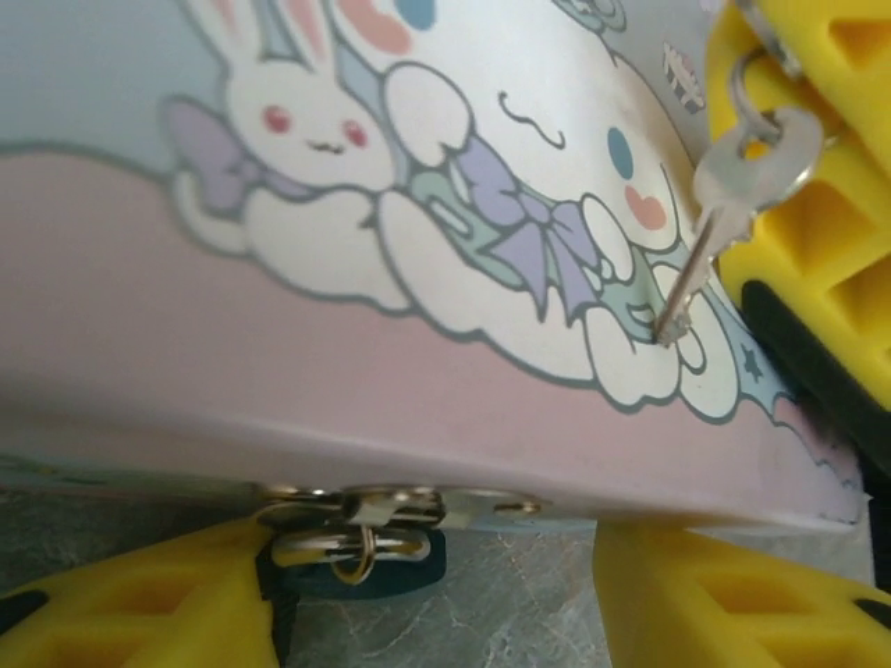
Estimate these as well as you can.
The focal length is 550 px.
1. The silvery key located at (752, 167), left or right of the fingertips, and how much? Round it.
Right: 4 cm.
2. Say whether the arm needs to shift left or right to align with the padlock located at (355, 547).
Left.
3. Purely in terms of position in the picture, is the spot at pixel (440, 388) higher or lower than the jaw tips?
Higher.
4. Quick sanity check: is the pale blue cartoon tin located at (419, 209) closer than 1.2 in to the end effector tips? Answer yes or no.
No.
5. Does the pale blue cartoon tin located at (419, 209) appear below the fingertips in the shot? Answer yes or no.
No.
